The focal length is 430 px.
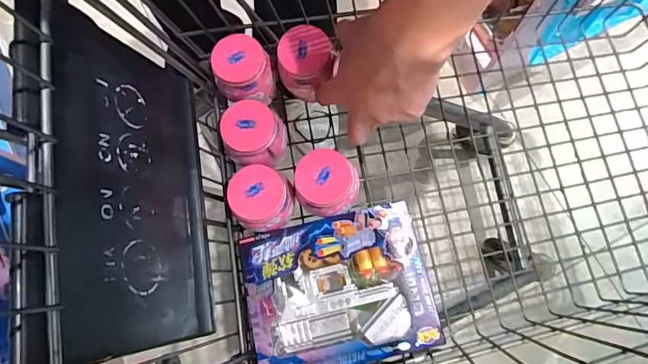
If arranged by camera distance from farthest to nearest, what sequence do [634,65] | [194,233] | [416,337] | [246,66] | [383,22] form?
[634,65] > [246,66] > [416,337] > [194,233] > [383,22]

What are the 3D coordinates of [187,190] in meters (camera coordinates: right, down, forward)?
(-0.110, 0.007, 0.345)

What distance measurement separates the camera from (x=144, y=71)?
333 mm

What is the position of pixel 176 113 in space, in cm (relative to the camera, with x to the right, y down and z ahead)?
(-12.3, -5.7, 35.7)

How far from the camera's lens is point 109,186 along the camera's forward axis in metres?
0.27

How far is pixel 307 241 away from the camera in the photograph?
42.6 centimetres

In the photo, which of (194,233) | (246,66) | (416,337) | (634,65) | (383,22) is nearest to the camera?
(383,22)

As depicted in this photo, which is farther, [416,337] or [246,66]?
[246,66]

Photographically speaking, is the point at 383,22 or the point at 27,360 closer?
the point at 27,360

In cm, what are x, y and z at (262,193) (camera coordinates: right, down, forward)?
(-5.8, 1.1, 40.9)

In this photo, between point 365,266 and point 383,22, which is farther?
point 365,266

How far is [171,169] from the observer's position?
0.34 metres

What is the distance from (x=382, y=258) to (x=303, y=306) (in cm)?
9.0

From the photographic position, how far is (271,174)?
0.41 m

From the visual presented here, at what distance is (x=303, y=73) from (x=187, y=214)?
0.19 m

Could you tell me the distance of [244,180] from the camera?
1.348ft

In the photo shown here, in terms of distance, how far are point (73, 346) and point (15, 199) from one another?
8.0 cm

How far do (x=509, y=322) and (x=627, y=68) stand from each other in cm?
54.1

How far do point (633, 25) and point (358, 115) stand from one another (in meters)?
0.36

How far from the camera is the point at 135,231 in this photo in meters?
0.28

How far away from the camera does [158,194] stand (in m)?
0.32

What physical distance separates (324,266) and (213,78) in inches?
9.56

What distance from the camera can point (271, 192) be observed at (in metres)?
0.41
